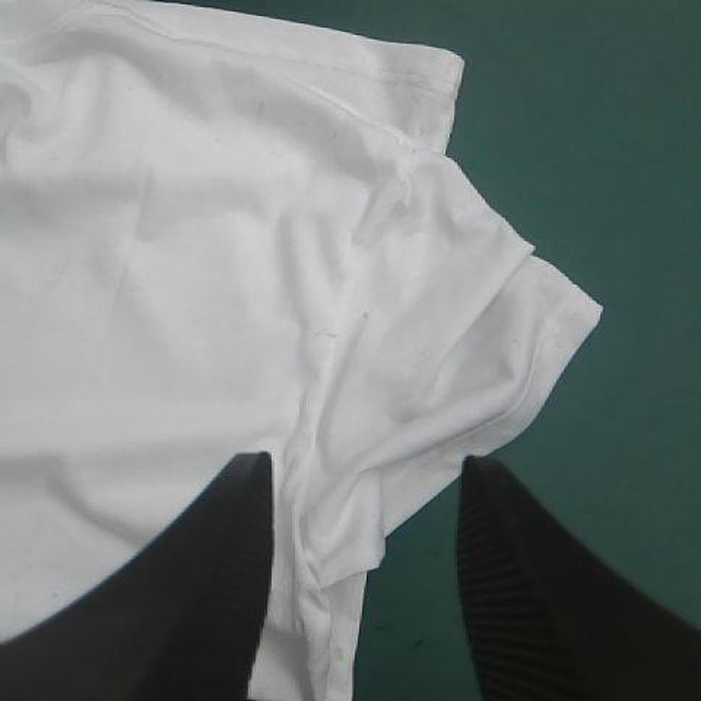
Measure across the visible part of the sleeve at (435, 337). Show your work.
Physical size: about 18.9 cm
Opposite edges: (303, 540), (509, 226)
Size in the image = sqrt((509 - 303)^2 + (540 - 226)^2) = 376 px
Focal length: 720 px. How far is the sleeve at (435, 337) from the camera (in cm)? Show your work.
Distance = focal length * physical size / size in the image = 720 * 18.9 / 376 = 36.2 cm
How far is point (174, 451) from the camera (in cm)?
35.4
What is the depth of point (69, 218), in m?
0.380
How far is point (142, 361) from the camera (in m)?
0.364
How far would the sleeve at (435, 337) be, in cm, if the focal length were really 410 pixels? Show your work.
Distance = focal length * physical size / size in the image = 410 * 18.9 / 376 = 20.6 cm
